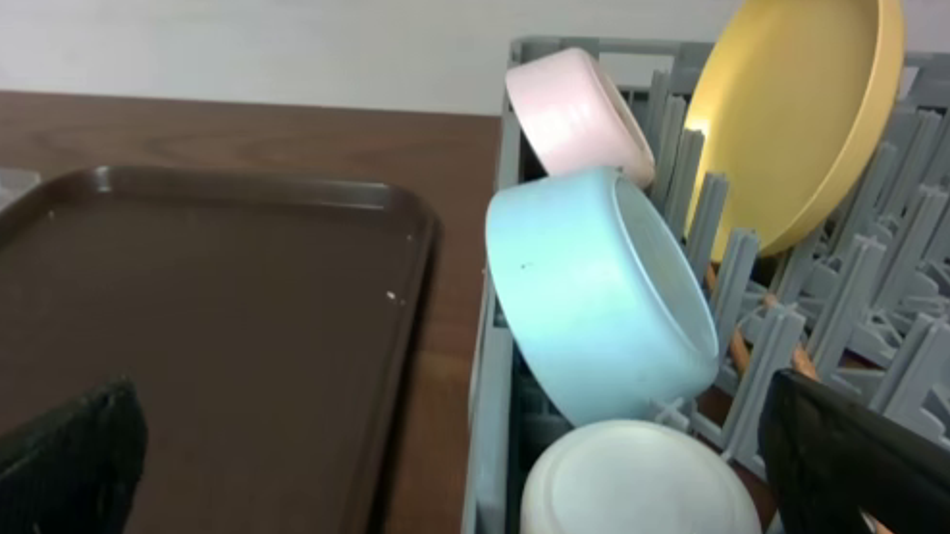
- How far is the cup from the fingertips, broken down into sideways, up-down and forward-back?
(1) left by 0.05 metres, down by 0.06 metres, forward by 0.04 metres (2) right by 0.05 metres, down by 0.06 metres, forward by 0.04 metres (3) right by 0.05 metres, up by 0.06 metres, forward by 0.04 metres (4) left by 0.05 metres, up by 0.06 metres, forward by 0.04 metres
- 2
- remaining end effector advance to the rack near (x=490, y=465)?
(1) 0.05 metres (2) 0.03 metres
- 1
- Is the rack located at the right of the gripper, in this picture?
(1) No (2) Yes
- 2
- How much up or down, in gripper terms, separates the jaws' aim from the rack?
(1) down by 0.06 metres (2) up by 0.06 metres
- 1
